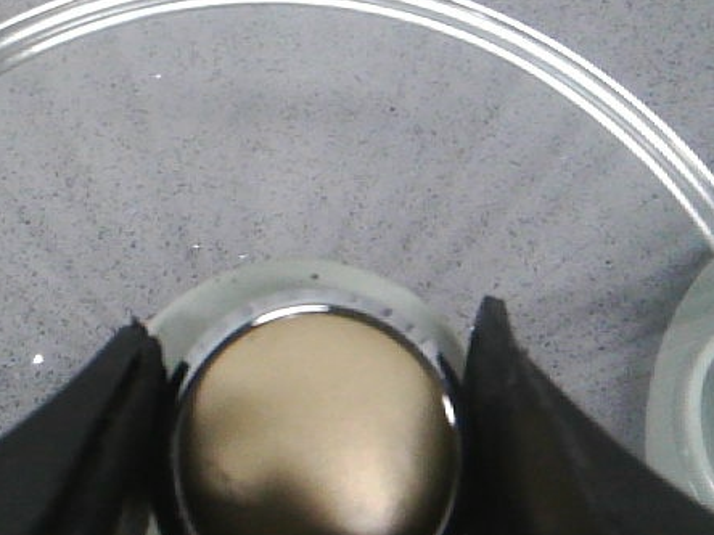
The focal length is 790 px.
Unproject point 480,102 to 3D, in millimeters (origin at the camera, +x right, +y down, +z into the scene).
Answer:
(65, -87, 414)

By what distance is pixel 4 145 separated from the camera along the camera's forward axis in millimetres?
383

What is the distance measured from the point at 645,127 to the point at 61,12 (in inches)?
4.97

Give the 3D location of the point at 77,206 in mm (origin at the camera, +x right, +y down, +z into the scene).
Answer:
(-135, -30, 378)

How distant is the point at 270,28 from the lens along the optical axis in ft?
1.36

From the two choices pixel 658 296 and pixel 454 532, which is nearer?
pixel 454 532

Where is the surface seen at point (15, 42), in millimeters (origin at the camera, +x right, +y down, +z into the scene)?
(-70, -46, 157)

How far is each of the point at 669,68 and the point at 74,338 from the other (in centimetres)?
33.6

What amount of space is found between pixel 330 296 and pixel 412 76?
31.9cm

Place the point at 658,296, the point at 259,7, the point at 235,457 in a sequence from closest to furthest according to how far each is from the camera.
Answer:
the point at 235,457
the point at 658,296
the point at 259,7

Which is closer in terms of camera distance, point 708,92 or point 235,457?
point 235,457

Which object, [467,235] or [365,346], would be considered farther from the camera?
[467,235]

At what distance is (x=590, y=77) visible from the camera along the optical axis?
0.566 ft

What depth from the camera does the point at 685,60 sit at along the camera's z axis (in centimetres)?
43.1

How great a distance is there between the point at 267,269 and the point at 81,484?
4.8 centimetres

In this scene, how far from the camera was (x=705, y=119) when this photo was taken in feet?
1.38

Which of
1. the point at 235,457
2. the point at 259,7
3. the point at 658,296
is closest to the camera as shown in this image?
the point at 235,457

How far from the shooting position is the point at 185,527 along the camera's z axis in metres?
0.10

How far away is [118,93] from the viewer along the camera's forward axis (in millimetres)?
397

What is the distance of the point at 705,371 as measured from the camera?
256 millimetres

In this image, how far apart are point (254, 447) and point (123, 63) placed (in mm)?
340

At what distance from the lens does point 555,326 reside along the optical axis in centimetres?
38.3
